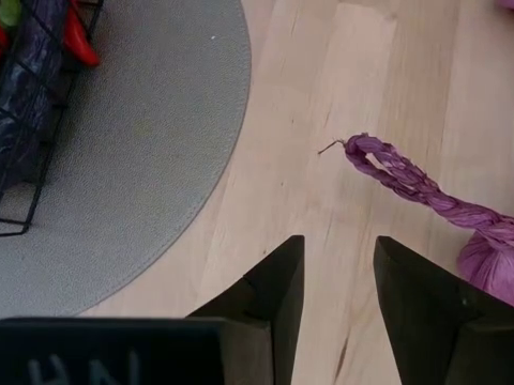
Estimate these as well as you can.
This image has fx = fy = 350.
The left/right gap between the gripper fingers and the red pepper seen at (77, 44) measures 177 millimetres left.
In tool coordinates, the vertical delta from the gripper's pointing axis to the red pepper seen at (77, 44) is 74 millimetres up.
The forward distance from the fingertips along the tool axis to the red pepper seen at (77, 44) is 173 millimetres.
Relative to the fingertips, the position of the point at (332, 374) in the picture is lower.
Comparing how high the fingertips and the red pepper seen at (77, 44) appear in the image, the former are lower.
